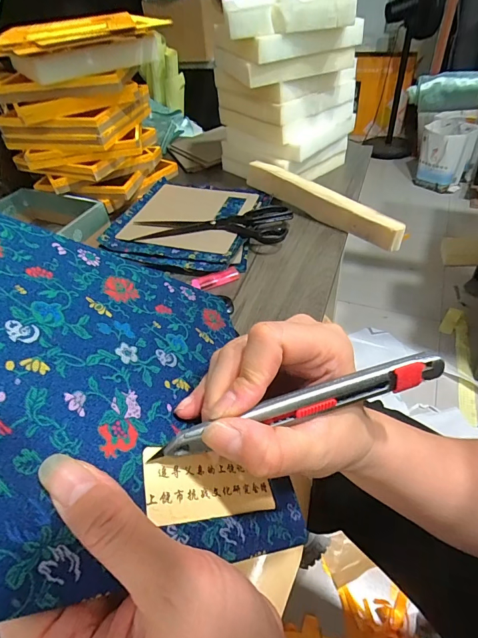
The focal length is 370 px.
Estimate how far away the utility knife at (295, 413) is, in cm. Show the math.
Opposite edges: (157, 452), (444, 363)
Physical span parallel to the image plane ≈ 14.4 cm
Apparent span = √((444 − 157)² + (452 − 363)²) = 300 px
Depth = focal length × physical span ÷ apparent span = 370 × 14.4 ÷ 300 = 17.8 cm
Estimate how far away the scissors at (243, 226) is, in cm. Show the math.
Opposite edges: (134, 222), (288, 222)
Physical span parallel to the image plane ≈ 23.7 cm
Apparent span = 288 − 134 = 154 px
Depth = focal length × physical span ÷ apparent span = 370 × 23.7 ÷ 154 = 56.9 cm
